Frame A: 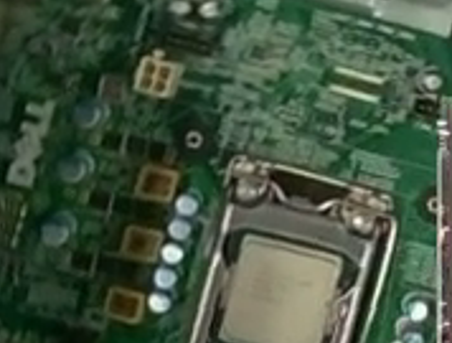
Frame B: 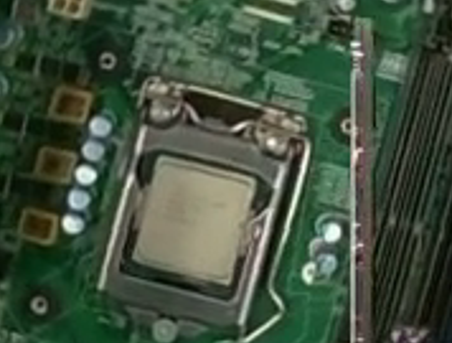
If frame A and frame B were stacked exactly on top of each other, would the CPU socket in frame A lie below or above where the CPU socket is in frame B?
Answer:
below
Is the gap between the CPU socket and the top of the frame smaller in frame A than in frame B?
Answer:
no
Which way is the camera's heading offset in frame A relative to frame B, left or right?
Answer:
left
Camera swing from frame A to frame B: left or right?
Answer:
right
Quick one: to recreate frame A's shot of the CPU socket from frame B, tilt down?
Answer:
no
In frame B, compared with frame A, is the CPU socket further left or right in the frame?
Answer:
left
